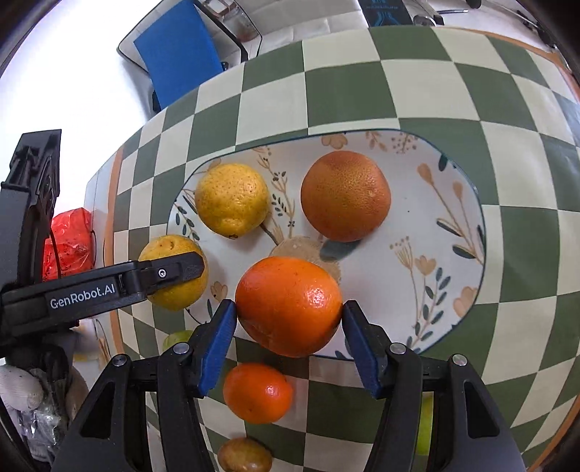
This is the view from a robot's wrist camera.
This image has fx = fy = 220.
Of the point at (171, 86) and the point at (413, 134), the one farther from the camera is the point at (171, 86).
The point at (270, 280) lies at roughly 10.2 cm from the camera.
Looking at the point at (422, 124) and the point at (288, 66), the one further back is the point at (288, 66).
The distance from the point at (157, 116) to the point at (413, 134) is 38.4 cm.
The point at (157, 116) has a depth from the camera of 28.9 cm.
